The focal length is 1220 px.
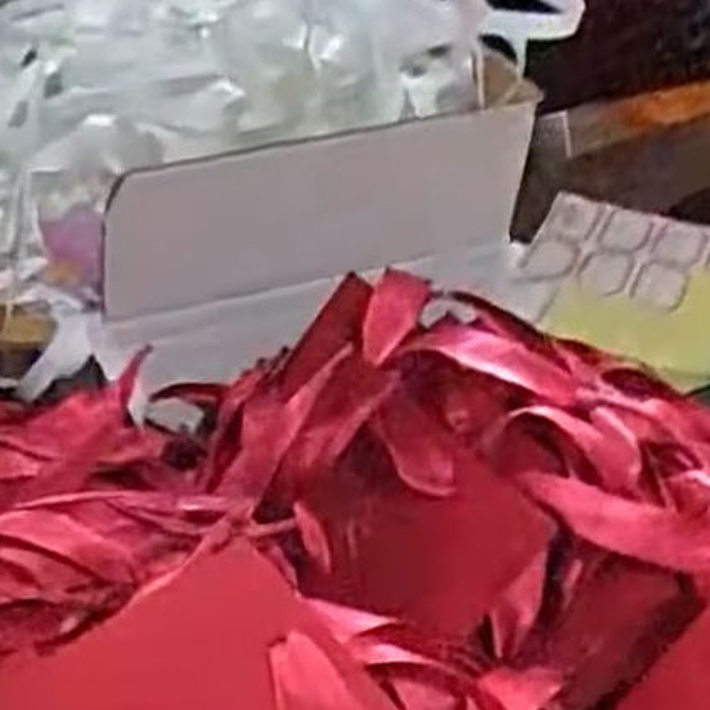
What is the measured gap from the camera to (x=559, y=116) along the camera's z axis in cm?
82.2

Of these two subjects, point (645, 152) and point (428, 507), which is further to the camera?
point (645, 152)

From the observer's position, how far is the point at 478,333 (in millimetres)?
471

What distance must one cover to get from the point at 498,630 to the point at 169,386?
17.1cm

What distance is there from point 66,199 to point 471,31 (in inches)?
7.58

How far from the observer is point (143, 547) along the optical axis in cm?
41.3

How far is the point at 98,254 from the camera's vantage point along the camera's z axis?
47.4 cm

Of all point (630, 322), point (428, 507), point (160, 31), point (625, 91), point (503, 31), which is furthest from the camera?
point (625, 91)

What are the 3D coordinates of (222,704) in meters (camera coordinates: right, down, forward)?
(-0.036, 0.096, 0.325)

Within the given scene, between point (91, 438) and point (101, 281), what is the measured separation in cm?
6.5

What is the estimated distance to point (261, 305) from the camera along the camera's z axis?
510 mm

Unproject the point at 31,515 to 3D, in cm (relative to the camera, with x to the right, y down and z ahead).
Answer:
(-10.9, 5.4, 39.8)

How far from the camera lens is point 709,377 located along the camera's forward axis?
0.701 meters

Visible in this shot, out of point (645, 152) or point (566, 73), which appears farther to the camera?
point (645, 152)

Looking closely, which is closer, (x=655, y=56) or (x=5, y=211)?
(x=5, y=211)

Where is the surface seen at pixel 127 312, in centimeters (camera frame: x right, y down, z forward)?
(-9.2, -1.7, 49.1)

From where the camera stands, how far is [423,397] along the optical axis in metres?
0.450

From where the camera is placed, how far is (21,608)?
0.381 m

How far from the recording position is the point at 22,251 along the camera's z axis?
18.14 inches

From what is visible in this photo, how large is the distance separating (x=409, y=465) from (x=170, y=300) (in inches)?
4.82

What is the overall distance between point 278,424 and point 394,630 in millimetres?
132

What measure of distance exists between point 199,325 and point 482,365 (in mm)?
121

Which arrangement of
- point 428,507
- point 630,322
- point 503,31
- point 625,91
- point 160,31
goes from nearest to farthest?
point 428,507 < point 160,31 < point 503,31 < point 630,322 < point 625,91
